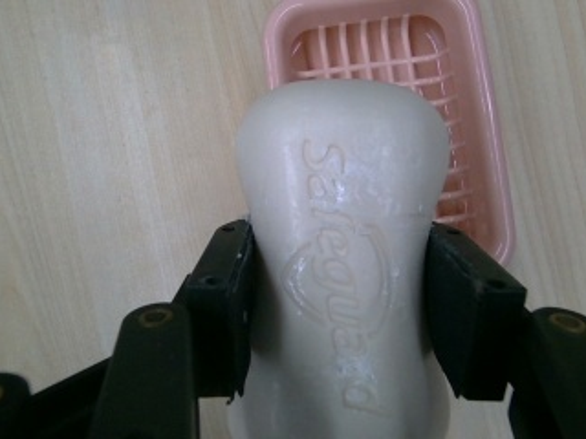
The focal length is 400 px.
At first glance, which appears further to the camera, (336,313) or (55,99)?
(55,99)

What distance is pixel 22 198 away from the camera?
0.184 meters

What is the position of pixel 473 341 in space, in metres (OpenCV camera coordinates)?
(0.029, 0.020, 0.064)

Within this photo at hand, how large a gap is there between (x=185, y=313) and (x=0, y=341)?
17.1 centimetres

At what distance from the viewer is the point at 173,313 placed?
6.4 centimetres

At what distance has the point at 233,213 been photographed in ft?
0.599

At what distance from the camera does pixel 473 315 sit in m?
0.064

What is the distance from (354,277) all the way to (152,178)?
0.464ft

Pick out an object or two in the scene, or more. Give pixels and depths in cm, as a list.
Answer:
- white embossed bar (345, 266): 6.8 cm
- pink slotted plastic dish (458, 83): 15.7 cm

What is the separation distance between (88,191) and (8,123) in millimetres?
50

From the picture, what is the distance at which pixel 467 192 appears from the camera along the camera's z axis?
0.160 m

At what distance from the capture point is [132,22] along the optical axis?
0.186 m

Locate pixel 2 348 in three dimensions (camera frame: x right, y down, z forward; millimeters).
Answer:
(-133, 59, 182)

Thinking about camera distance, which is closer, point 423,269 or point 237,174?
point 423,269

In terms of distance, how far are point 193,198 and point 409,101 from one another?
12.9cm

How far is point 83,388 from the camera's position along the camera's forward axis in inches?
2.40

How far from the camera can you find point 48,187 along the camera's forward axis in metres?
0.184

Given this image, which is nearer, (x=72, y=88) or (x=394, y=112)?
(x=394, y=112)
